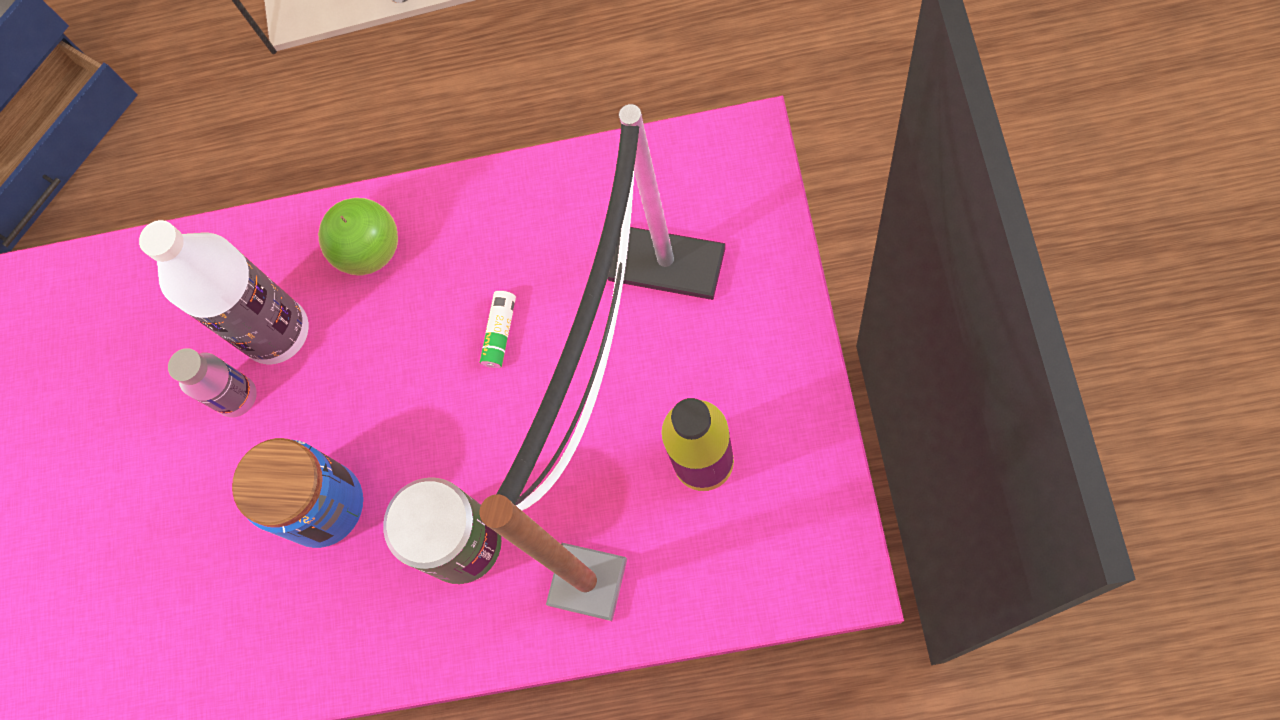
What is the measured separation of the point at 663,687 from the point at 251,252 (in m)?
1.01

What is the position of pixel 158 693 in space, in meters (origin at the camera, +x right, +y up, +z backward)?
(-0.427, -0.296, -1.017)

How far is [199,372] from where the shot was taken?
1.00m

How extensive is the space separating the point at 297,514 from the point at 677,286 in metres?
0.39

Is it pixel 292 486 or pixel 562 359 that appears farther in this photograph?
pixel 292 486

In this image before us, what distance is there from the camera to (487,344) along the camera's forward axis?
3.480 feet

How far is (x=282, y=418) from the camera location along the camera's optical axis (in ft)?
3.56

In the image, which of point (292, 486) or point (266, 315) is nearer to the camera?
point (292, 486)

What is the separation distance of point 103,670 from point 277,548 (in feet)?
0.61

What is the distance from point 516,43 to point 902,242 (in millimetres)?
1135

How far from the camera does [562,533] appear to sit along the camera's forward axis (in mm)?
1018

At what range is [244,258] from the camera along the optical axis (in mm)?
990

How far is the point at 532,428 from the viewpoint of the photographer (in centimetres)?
73.6

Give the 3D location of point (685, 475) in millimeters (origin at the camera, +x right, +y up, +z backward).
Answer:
(38, -97, -967)

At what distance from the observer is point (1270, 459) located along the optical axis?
5.964 ft

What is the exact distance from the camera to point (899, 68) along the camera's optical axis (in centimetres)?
210.9
